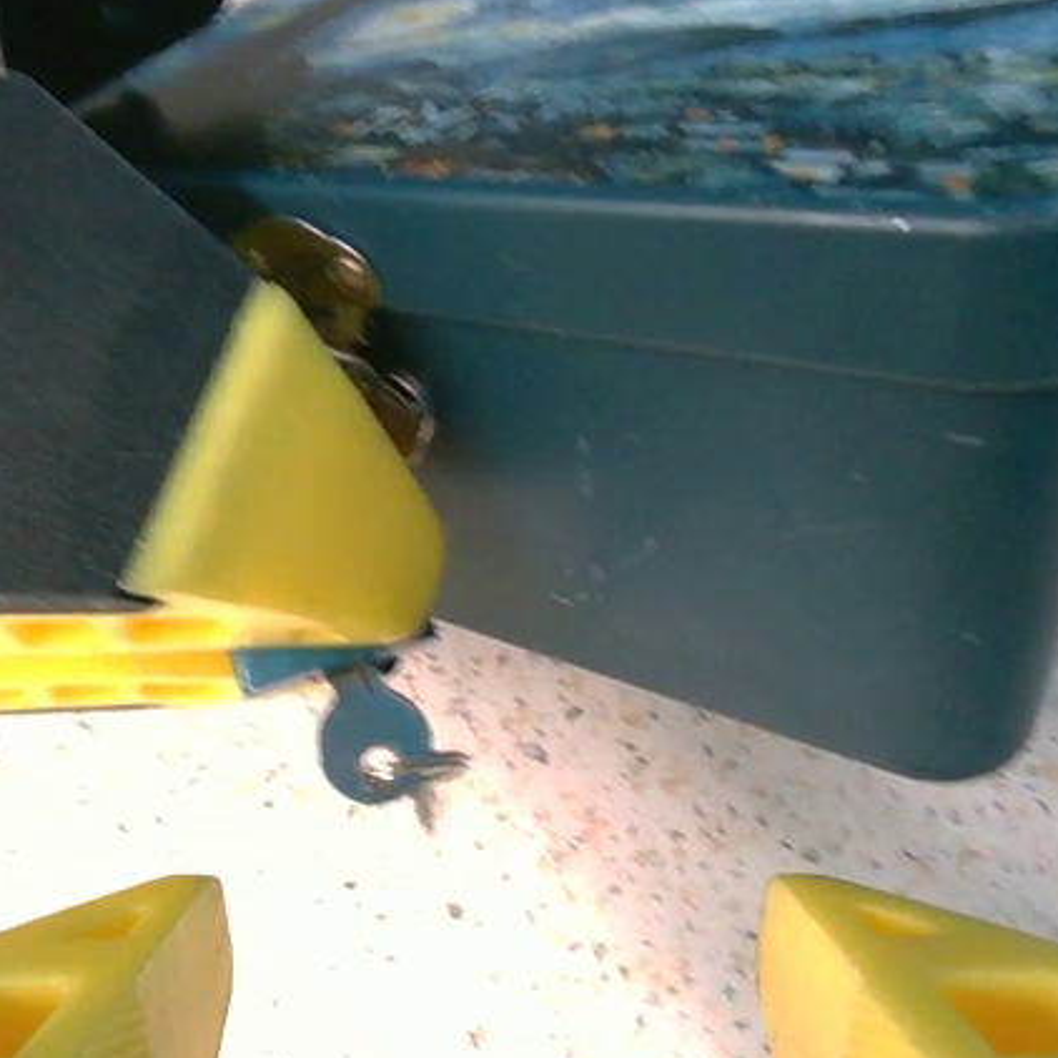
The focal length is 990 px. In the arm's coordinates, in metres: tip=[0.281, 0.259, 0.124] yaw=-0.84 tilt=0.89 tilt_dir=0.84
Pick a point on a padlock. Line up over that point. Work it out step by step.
Padlock: pixel (317, 274)
Going straight down, the gripper lands at: (563, 965)
Gap right in the picture ~ -0.020 m
Gap up in the picture ~ 0.075 m
Picture right, in the arm's axes = (cos(yaw), sin(yaw)) = (cos(-0.84), sin(-0.84)) = (0.667, -0.745)
Picture up, in the arm's axes = (-sin(yaw), cos(yaw)) = (0.745, 0.667)
Move = gap right * picture right + gap up * picture up = -0.020 * (0.667, -0.745) + 0.075 * (0.745, 0.667) = (0.043, 0.065) m
Goal = tip + move = (0.281, 0.259) + (0.043, 0.065) = (0.324, 0.324) m
Length of the move = sqrt(0.043**2 + 0.065**2) = 0.078 m
Lined up to begin with (within 0.02 m)? 0.078 >= 0.02, so no
